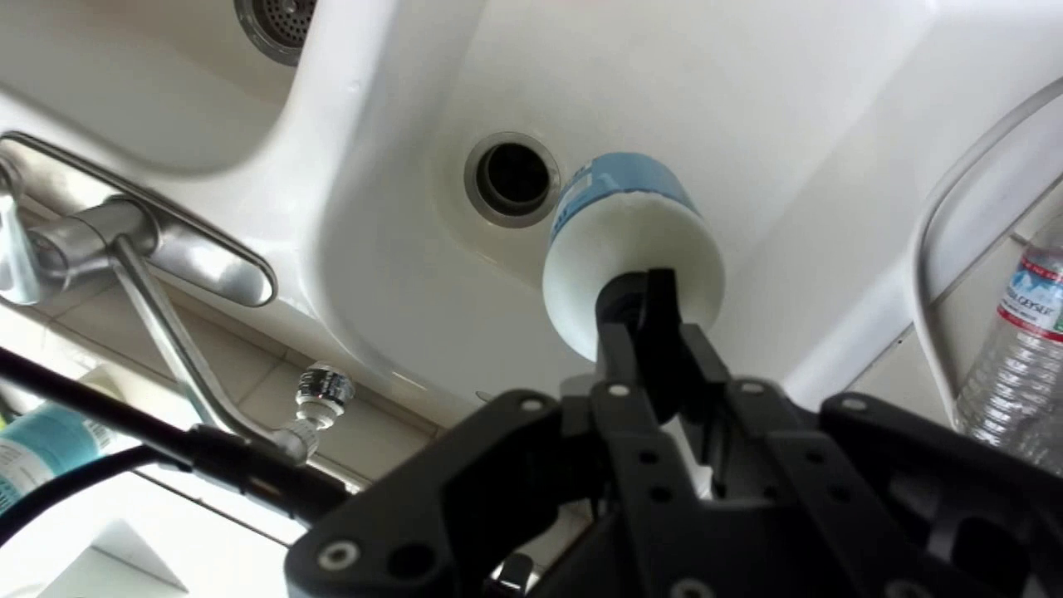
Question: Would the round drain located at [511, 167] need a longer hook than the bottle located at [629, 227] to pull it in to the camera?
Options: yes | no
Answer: yes

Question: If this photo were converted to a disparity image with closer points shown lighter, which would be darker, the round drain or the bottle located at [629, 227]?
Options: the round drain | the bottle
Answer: the round drain

